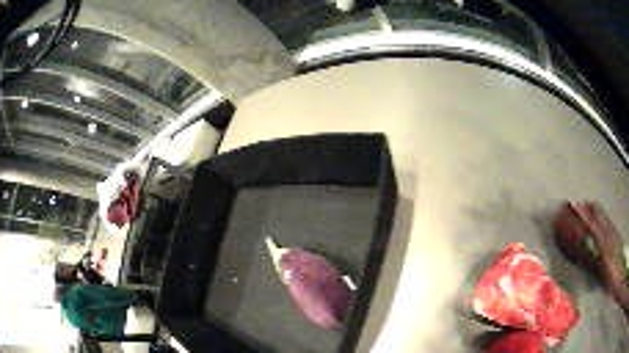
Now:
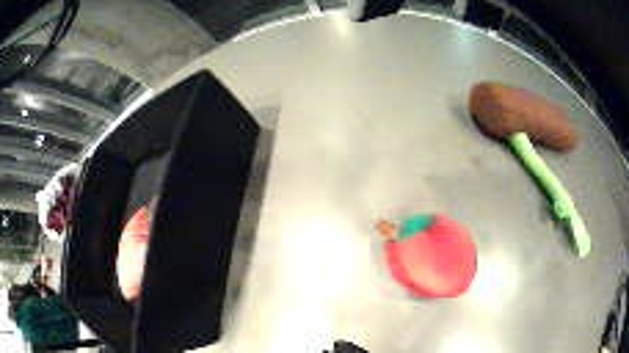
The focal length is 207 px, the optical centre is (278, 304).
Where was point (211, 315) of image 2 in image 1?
out of view
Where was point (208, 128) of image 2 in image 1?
[383, 206]
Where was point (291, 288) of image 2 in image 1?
out of view
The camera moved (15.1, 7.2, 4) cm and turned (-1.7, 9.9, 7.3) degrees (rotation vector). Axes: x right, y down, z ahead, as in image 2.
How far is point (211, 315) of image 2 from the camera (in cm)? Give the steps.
In image 1: out of view, so can't triangulate
Depth by eye ≈ 28.2 cm
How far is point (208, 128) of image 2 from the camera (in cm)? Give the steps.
In image 1: (383, 206)
Lens distortion: too large to triangulate
Depth by eye ≈ 18.8 cm
